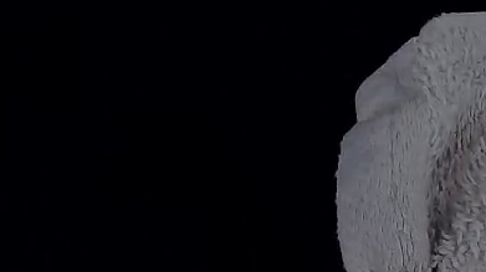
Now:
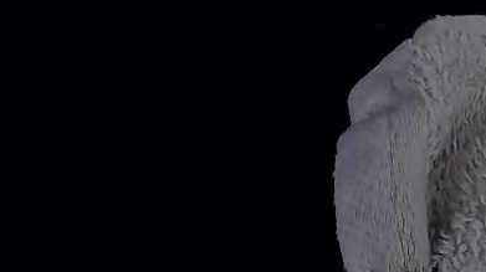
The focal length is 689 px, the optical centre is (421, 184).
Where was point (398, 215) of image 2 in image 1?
moved
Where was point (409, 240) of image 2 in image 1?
moved
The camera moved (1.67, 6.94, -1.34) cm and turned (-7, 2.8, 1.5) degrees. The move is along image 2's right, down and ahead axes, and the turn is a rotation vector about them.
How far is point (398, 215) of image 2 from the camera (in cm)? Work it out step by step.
Same point in image 1: it moved, so can't triangulate
Depth by eye ≈ 13.6 cm
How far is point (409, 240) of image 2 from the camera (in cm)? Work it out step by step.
Same point in image 1: it moved, so can't triangulate
Depth by eye ≈ 13.6 cm
